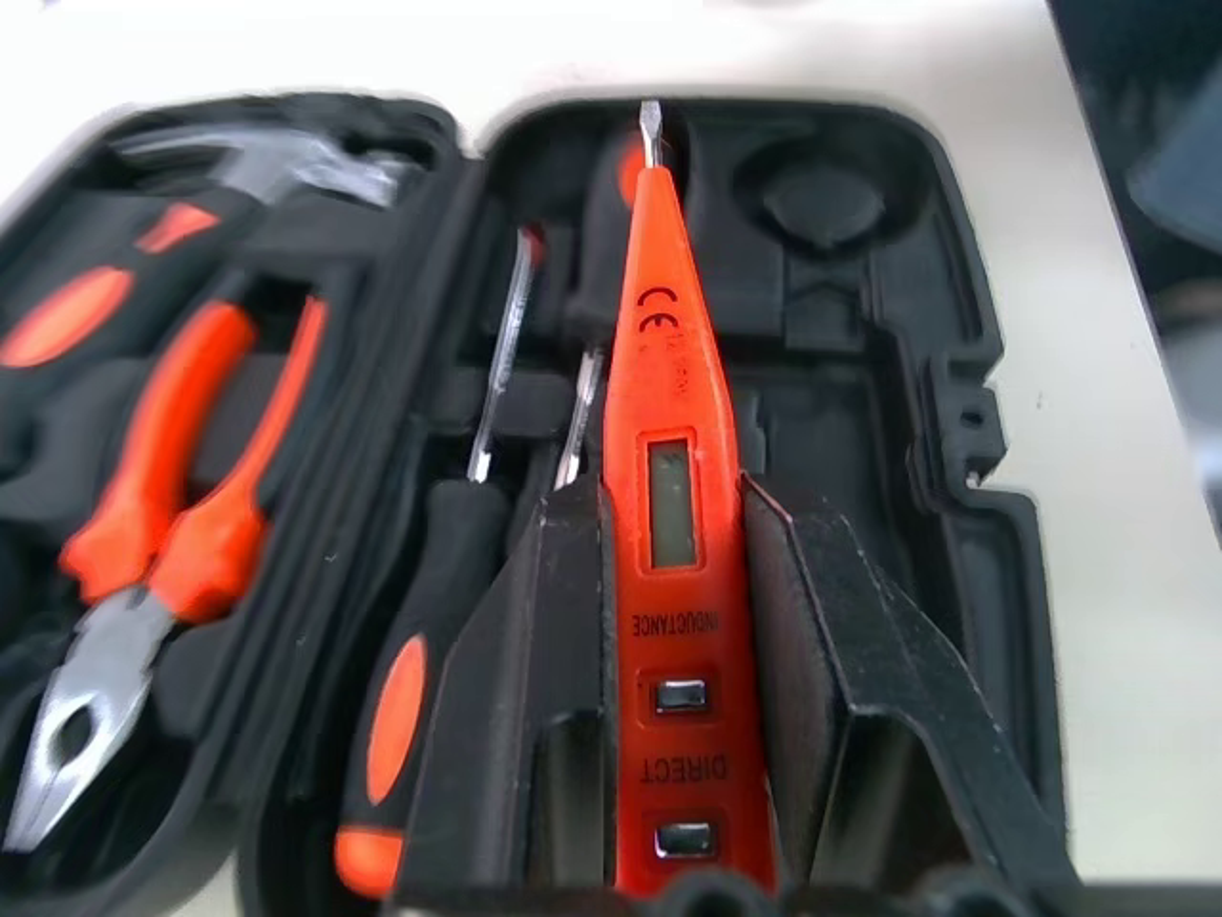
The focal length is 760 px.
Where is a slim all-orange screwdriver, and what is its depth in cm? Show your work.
Location: (659, 497)
Endpoints: (612, 498), (738, 495)
Apparent span = sqrt((738 - 612)^2 + (498 - 495)^2) = 126 px
Actual span: about 1.5 cm
Distance from the camera = focal length * actual span / apparent span = 760 * 1.5 / 126 = 9.0 cm
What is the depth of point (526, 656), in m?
0.062
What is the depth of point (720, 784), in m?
0.077
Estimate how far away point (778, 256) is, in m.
0.206
